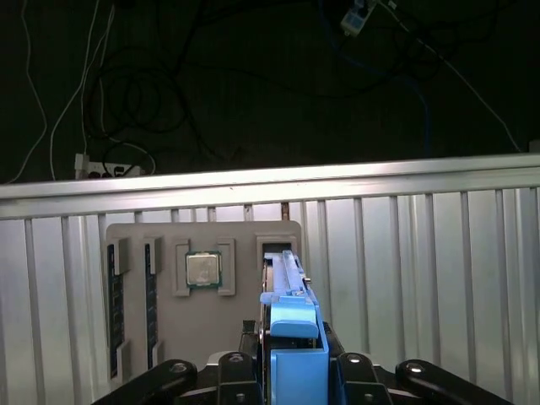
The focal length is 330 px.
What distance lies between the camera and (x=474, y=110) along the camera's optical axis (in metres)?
1.208

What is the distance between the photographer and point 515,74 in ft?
3.968

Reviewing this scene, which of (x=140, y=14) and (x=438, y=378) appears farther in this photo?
(x=140, y=14)

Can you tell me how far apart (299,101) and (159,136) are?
51.4 centimetres

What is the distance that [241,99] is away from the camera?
1.184m

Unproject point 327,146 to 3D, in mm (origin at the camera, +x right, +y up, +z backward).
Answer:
(207, 217, -1197)

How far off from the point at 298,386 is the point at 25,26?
1563 mm

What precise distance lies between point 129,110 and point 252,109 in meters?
0.439

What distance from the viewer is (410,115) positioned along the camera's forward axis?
1202mm

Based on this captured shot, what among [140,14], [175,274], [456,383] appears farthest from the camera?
[140,14]

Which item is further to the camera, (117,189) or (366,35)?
(366,35)

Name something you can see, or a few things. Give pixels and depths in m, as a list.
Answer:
- parts tray [245,279]: 0.357 m
- disk [295,346]: 0.129 m

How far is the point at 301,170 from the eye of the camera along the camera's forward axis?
0.363 m

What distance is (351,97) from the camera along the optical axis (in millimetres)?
1195

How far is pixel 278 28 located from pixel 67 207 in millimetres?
1066

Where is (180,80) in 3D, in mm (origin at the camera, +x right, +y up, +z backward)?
(-319, 449, -1180)

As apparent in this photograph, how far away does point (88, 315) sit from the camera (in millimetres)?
361

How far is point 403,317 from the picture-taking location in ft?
1.210
